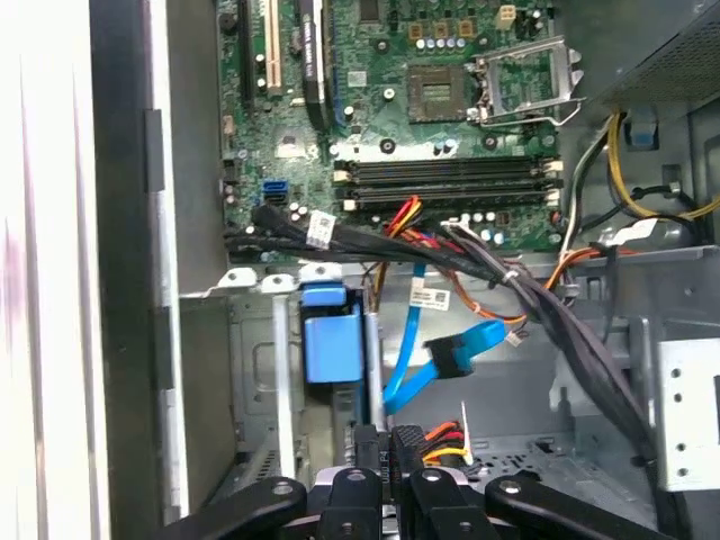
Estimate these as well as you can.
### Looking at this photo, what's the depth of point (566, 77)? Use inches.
11.9 in.

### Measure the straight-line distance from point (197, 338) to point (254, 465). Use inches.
4.2 in.

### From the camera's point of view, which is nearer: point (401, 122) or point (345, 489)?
Point (345, 489).

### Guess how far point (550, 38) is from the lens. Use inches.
12.0 in.

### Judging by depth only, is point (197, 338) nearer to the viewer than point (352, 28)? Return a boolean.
True

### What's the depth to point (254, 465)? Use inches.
12.1 in.

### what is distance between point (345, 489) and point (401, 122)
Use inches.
10.8 in.

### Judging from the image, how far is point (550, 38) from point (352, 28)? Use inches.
5.5 in.

